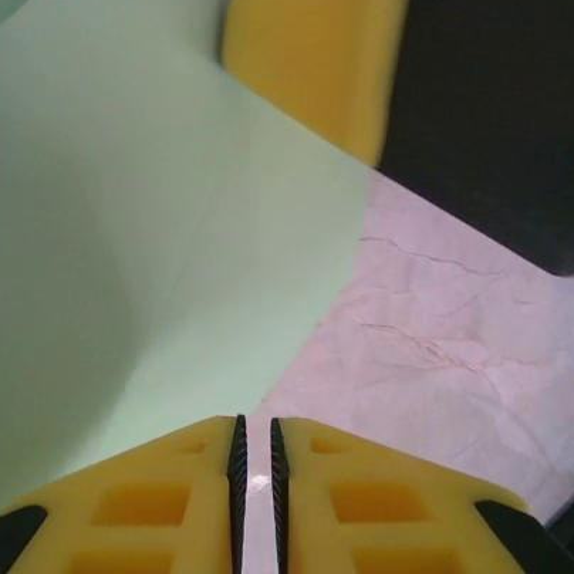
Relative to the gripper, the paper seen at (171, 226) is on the left.
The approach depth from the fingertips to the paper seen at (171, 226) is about 30mm.
